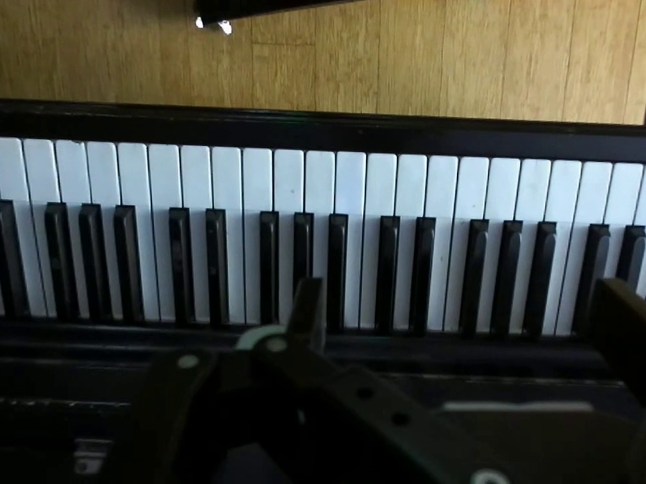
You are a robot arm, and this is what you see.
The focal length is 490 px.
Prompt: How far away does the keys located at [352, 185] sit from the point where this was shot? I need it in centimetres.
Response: 38 cm.

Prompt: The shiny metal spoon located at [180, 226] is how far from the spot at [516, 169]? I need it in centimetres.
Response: Not visible.

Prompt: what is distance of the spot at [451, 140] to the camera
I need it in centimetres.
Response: 37 cm.

